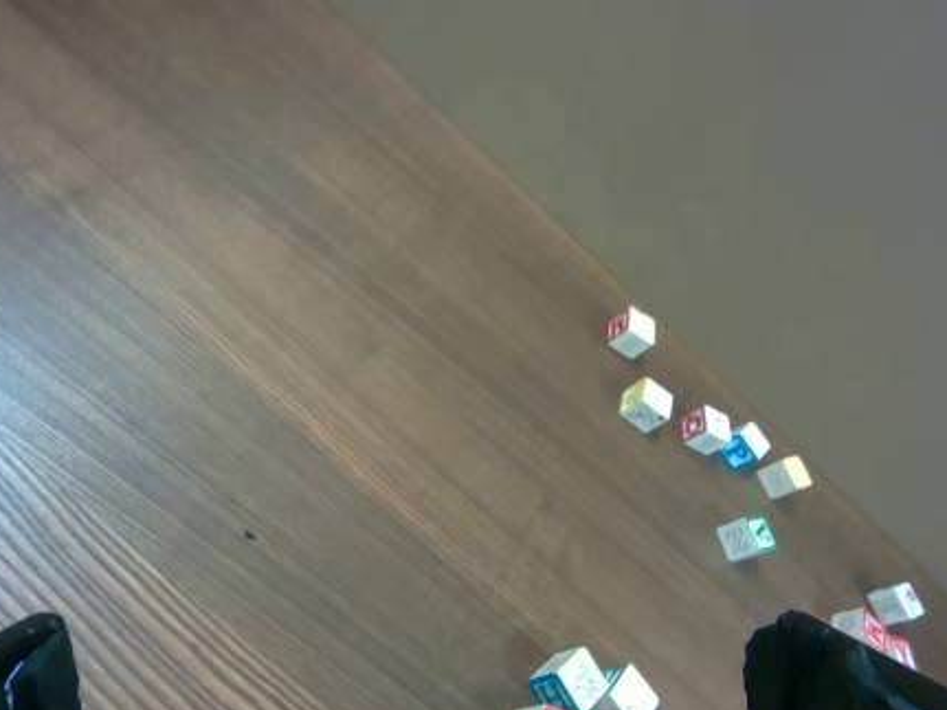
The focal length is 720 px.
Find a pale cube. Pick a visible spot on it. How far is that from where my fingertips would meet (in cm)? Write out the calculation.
Where the fingertips would meet: at (419, 650), depth ≈ 9.5 cm
Pale cube: at (567, 682), depth ≈ 41.8 cm
Forward = object depth - fingertip depth = 41.8 - 9.5 = 32.3 cm
Right of the fingertips ≈ 8.4 cm
Down from the fingertips ≈ 13.4 cm
Straight-line distance = √(forward² + right² + down²) = √(32.3² + 8.4² + 13.4²) = 36.0 cm
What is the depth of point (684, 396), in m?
0.67
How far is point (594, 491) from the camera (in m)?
0.55
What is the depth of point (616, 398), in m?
0.61
